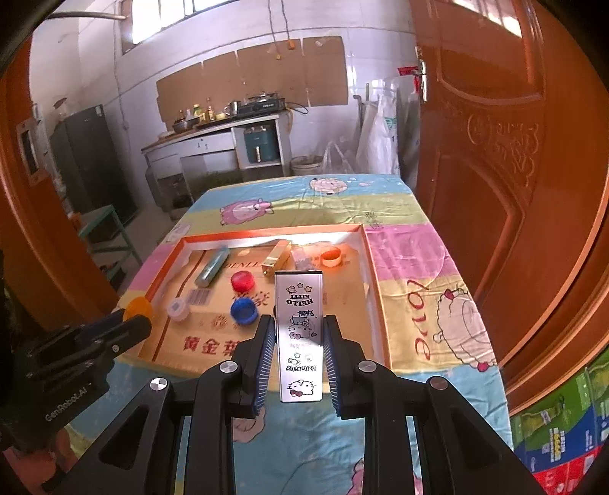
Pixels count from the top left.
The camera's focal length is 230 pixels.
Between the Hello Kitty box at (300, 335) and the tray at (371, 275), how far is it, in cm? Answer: approximately 17.3 cm
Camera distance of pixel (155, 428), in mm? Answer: approximately 42 mm
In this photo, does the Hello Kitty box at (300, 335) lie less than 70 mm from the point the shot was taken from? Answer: no
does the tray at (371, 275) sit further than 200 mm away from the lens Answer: yes
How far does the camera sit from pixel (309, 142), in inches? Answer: approximately 73.6 in
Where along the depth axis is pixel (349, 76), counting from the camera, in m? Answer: approximately 1.475 m
